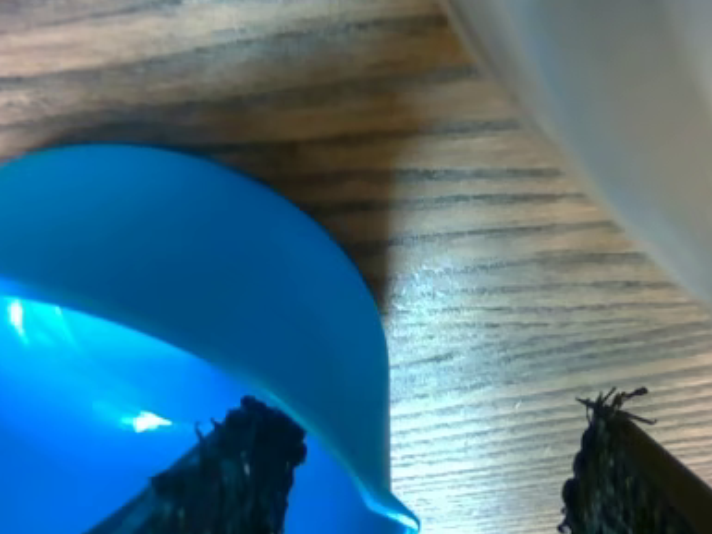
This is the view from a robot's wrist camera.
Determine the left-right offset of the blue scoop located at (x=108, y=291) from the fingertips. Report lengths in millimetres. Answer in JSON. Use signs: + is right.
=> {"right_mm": -35}
